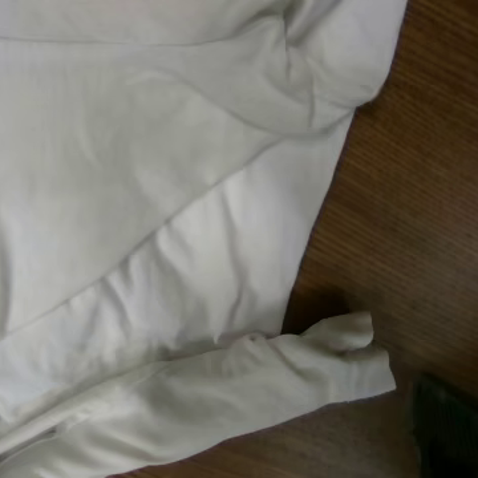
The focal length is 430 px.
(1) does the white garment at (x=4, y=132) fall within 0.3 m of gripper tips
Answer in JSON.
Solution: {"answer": true}
